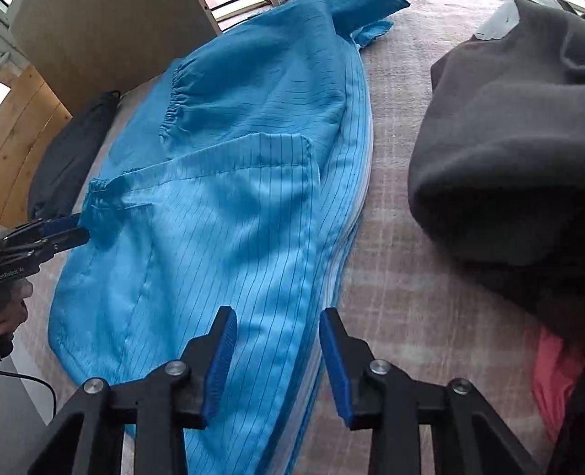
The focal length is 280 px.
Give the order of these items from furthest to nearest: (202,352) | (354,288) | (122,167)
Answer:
(122,167)
(354,288)
(202,352)

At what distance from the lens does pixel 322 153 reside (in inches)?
6.79

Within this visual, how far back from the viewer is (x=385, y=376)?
0.072 metres

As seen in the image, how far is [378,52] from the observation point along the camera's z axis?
22.8cm

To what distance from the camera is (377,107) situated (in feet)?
0.665

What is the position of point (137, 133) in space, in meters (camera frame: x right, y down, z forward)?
(-0.199, -0.136, 0.309)

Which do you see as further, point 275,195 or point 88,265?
point 88,265

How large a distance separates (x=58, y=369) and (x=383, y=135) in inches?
18.02

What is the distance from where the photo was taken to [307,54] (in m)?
0.193

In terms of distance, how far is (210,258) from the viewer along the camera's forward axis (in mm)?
166

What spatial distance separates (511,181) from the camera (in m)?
0.075

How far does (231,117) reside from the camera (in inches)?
9.07

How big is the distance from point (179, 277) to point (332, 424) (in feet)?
0.424

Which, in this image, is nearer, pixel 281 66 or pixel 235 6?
pixel 281 66

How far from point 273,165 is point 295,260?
59 mm

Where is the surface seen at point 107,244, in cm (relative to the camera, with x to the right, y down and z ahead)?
(-18.3, 0.7, 23.6)

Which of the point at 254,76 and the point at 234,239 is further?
the point at 254,76

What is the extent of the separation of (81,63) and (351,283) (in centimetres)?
69.7

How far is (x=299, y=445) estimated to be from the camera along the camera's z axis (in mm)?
129

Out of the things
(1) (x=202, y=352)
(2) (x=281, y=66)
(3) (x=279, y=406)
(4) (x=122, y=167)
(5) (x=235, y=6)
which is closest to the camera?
(1) (x=202, y=352)

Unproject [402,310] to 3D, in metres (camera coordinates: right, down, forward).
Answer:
(0.061, 0.040, 0.143)

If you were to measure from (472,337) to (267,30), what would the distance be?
0.942ft

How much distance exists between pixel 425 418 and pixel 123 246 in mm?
254
